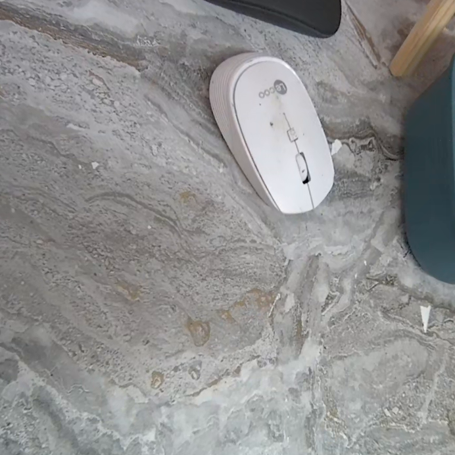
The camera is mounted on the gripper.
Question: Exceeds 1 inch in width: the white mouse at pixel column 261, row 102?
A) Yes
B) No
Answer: A

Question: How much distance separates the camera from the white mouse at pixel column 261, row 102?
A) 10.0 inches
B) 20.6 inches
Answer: A

